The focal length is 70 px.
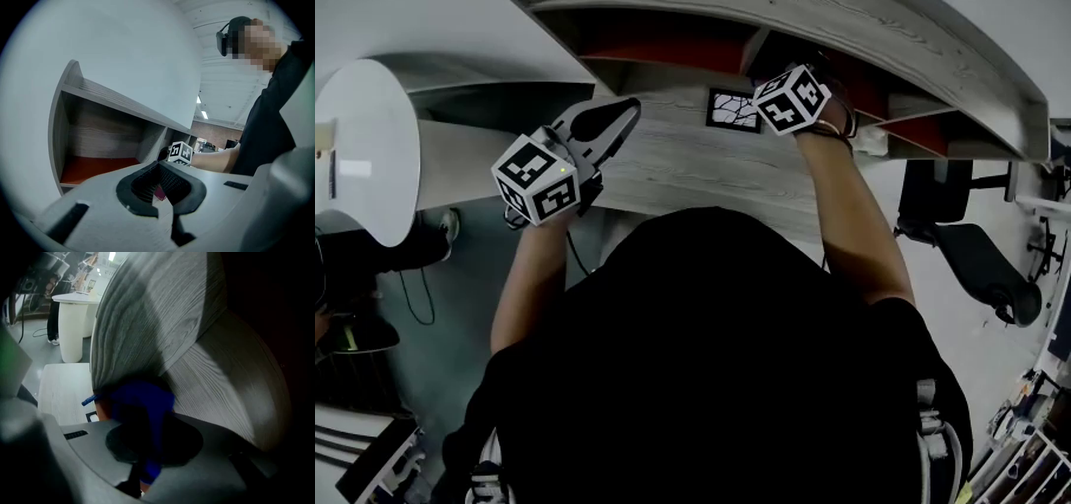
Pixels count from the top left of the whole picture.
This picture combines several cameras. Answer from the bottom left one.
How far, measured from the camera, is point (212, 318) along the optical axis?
0.253 feet

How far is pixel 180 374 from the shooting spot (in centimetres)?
14.0

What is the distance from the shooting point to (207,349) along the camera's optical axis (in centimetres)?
10.3

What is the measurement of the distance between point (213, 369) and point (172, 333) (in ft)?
0.272

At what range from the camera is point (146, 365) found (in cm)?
10.7

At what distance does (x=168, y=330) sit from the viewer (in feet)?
0.235

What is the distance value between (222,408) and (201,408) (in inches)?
1.40

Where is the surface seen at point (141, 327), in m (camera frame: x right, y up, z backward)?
(-0.013, 0.042, -0.057)

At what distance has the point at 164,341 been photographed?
0.275 ft

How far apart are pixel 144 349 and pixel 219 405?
0.140m

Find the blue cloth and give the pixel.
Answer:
(143,399)

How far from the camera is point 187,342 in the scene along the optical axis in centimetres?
10.6

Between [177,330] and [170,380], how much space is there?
0.335 feet

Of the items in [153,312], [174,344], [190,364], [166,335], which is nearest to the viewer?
[153,312]

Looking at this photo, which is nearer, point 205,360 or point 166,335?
point 166,335

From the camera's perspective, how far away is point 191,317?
0.067 metres

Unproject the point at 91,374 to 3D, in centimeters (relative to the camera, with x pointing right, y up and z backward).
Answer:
(-7.5, 0.2, -7.0)

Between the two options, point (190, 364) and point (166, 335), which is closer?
point (166, 335)
